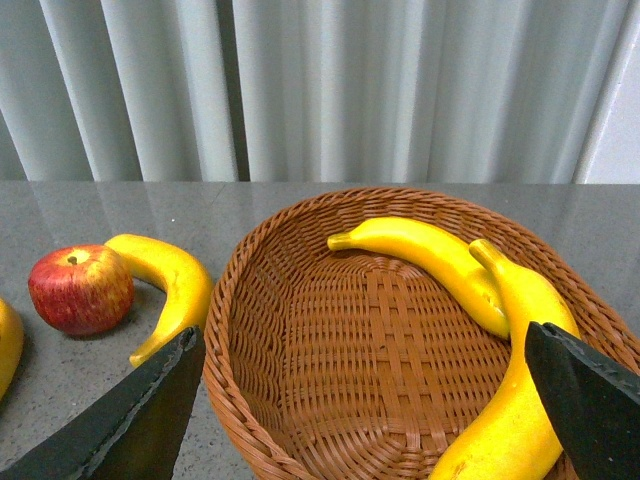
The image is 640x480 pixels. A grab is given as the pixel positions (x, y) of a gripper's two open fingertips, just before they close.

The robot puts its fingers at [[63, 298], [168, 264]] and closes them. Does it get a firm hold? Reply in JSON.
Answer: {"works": false, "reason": "finger_hits_object"}

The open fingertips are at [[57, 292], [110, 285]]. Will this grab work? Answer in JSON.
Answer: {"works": false, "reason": "too_narrow"}

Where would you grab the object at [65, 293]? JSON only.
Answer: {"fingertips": [[24, 297], [140, 280]]}

